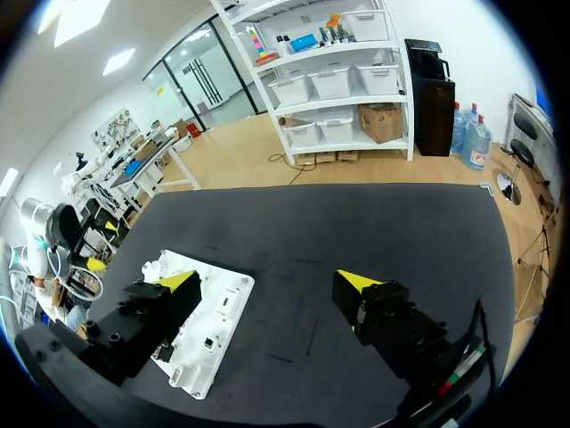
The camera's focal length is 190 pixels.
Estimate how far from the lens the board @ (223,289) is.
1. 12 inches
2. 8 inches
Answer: 1
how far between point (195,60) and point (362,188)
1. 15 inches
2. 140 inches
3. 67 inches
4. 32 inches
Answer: 2
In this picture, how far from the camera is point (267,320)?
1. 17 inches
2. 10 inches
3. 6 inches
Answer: 2
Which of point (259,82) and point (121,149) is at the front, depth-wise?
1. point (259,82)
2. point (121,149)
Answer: 1
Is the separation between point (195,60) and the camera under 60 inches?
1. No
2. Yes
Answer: 1
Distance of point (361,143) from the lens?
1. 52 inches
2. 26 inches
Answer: 1
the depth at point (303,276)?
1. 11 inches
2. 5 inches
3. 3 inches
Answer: 1
